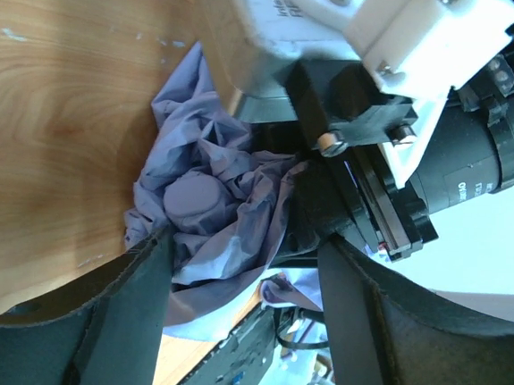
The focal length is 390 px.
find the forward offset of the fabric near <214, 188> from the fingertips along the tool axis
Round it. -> The approach depth from the fingertips to the fabric near <214, 188> is about 1cm.
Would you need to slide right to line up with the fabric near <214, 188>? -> no
